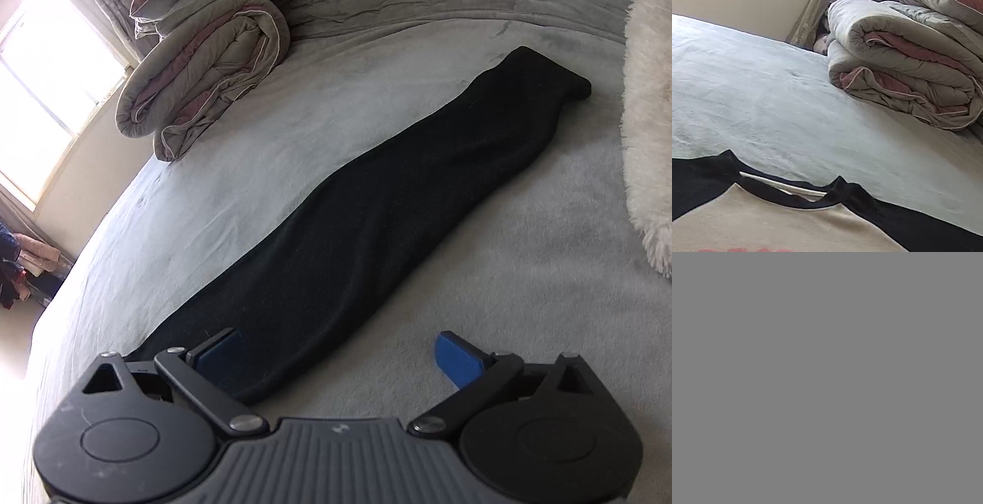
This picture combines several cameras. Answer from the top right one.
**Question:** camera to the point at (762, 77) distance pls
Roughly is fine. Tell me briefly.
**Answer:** Measured from the camera, the point at (762, 77) is 33 inches away.

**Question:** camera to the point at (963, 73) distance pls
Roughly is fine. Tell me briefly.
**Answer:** Measured from the camera, the point at (963, 73) is 41 inches away.

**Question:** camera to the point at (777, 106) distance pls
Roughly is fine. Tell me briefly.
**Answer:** Measured from the camera, the point at (777, 106) is 26 inches away.

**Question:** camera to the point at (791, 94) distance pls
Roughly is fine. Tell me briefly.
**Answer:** Measured from the camera, the point at (791, 94) is 31 inches away.

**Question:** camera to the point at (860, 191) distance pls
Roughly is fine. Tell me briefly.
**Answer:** Measured from the camera, the point at (860, 191) is 17 inches away.

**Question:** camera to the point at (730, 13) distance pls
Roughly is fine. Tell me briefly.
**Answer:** Measured from the camera, the point at (730, 13) is 89 inches away.

